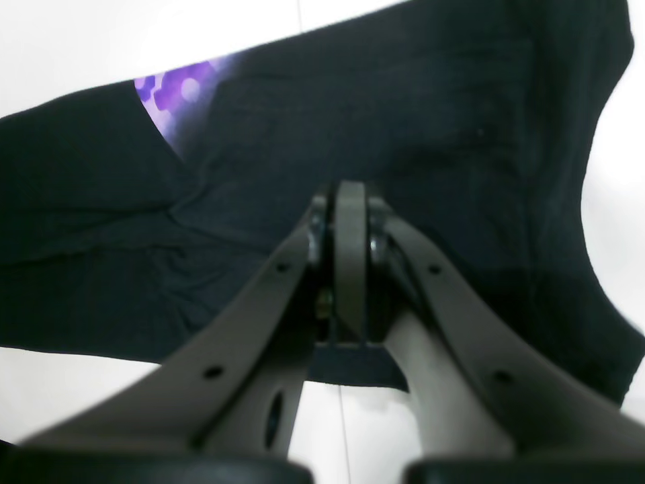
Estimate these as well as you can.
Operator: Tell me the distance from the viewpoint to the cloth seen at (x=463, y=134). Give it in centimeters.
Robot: 18.2 cm
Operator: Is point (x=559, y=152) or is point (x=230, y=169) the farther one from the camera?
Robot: point (x=230, y=169)
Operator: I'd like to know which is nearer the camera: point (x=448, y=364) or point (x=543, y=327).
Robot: point (x=448, y=364)
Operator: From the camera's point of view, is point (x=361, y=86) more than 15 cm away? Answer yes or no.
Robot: yes
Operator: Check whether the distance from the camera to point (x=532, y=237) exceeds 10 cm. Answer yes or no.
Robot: yes
